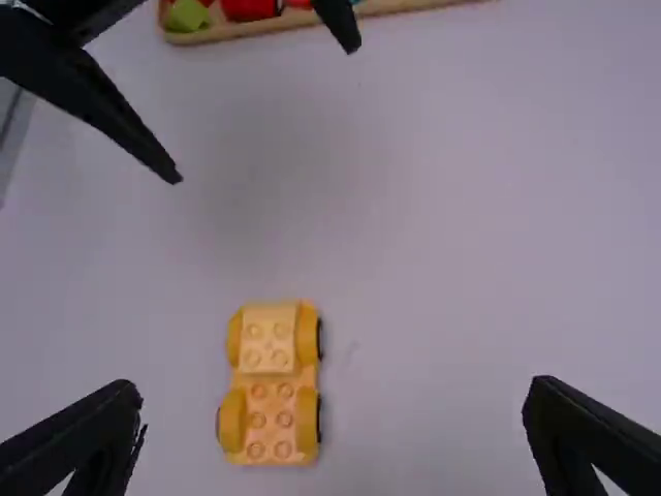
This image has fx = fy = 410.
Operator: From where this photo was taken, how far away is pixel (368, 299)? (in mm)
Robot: 284 mm
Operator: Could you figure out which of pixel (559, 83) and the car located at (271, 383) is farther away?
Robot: pixel (559, 83)
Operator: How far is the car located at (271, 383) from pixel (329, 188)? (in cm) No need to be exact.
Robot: 16 cm
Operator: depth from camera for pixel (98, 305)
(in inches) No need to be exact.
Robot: 12 in
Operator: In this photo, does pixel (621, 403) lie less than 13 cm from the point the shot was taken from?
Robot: no
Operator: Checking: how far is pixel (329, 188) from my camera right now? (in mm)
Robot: 326 mm
